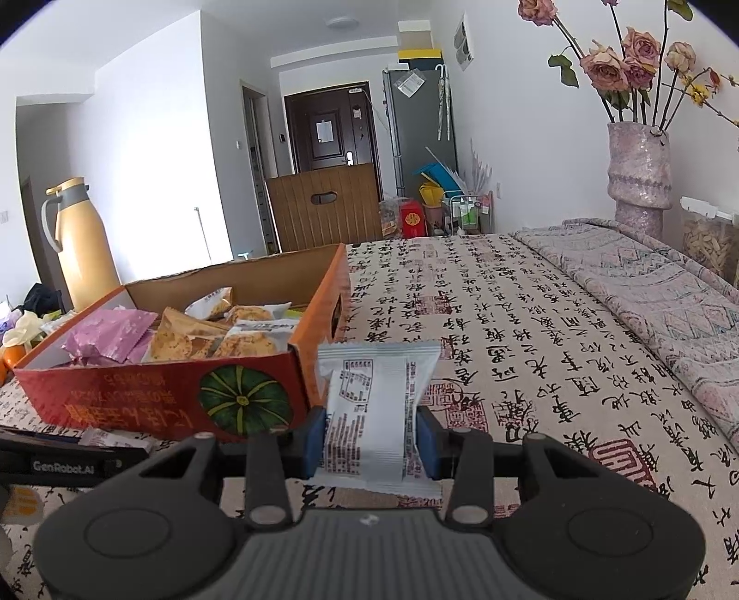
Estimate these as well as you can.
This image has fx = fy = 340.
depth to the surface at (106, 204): 2.43 metres.
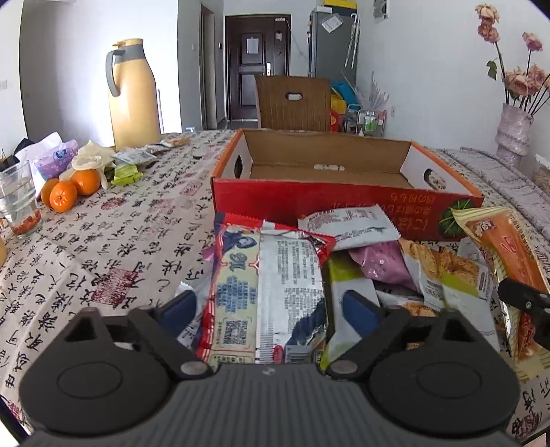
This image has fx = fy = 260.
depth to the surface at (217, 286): 0.15 metres.
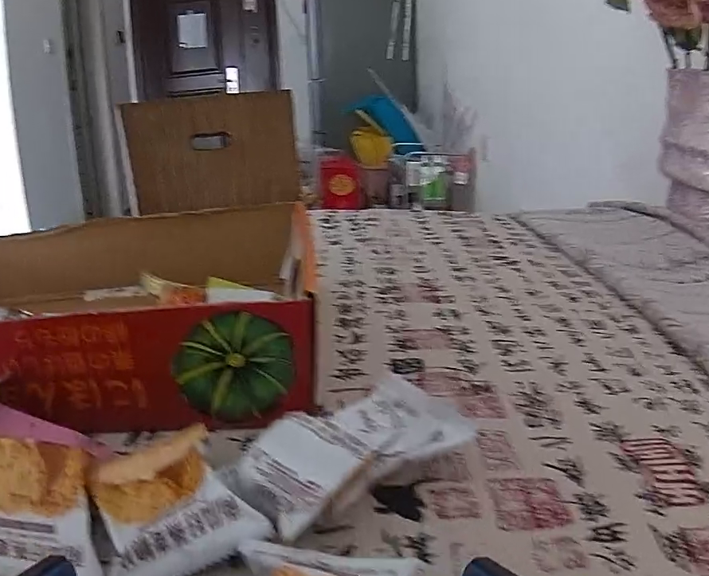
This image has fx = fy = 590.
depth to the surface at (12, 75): 2.42 metres.
